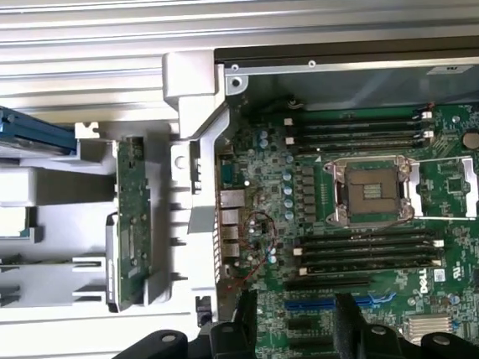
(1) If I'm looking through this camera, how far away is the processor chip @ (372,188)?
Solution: Around 35.8 cm
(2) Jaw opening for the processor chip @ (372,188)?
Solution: Around 5.5 cm
